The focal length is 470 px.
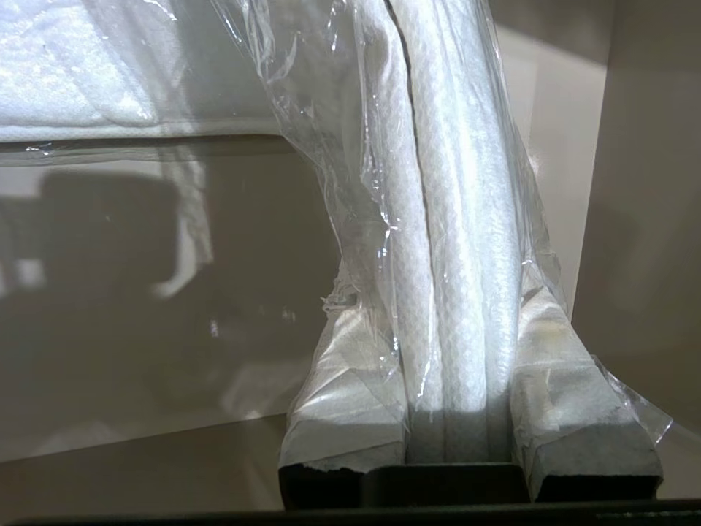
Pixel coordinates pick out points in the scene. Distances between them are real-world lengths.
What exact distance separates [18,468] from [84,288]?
0.080 m

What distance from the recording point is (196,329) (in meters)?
0.227

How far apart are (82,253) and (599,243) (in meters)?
0.280

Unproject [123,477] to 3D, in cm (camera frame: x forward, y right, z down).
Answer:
(21.4, -9.7, 9.2)

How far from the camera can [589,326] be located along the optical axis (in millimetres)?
298

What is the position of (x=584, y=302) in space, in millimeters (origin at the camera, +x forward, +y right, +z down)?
(301, 156, 26)

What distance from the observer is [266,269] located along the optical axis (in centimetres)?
23.1

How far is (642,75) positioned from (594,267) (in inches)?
4.58

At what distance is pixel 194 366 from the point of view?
9.07 inches

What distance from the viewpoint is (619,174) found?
272 mm

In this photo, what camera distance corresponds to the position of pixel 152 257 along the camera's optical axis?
215 millimetres

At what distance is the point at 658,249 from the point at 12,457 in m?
0.329

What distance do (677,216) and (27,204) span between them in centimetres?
30.5

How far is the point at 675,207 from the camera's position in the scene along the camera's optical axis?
0.240 m

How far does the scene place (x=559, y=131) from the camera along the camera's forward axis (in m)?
0.274

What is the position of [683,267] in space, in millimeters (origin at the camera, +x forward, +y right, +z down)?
(238, 180, 3)

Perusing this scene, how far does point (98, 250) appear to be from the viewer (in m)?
0.207

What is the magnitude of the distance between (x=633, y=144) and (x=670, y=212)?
48 millimetres
